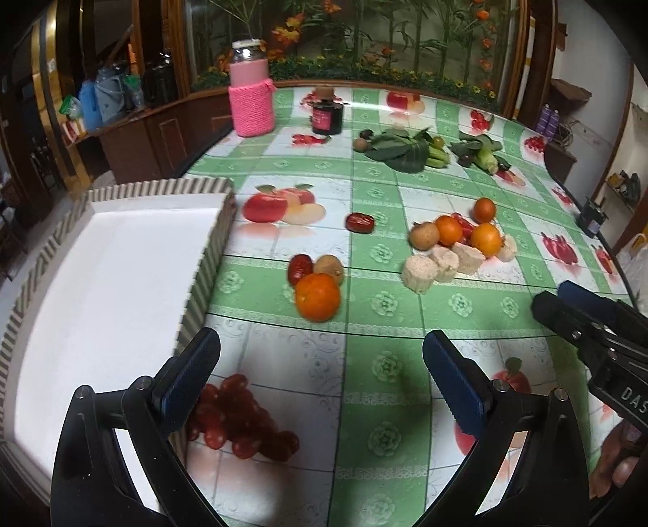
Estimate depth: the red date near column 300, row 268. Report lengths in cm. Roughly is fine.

19 cm

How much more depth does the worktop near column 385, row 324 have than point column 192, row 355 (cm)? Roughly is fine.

9 cm

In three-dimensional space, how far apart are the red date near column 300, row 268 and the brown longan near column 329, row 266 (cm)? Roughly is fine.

2 cm

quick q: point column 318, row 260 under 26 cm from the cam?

yes

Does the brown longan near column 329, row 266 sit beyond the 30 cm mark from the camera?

no

